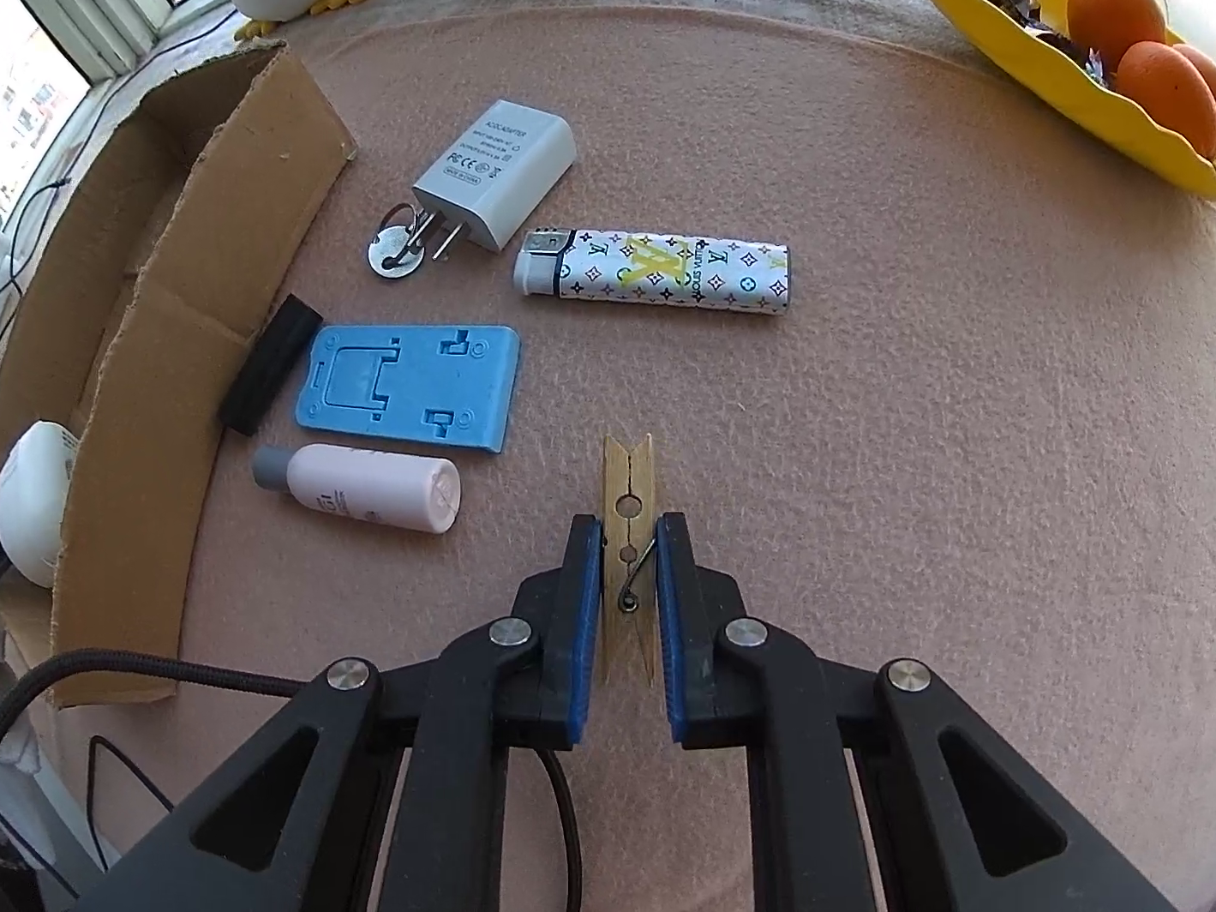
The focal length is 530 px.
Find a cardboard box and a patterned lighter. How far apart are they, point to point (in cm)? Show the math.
Cardboard box: pixel (207, 248), depth ≈ 13.0 cm
Patterned lighter: pixel (689, 271), depth ≈ 14.8 cm
Offset in the image plane ≈ 15.7 cm
Depth offset = 14.8 - 13.0 = 1.8 cm
Distance = sqrt(offset in the image plane^2 + depth offset^2) = sqrt(15.7^2 + 1.8^2) = 15.8 cm
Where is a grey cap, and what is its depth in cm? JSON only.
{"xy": [270, 461], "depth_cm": 13.8}
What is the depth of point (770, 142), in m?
0.17
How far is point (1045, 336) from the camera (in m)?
0.14
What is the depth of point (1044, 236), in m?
0.15
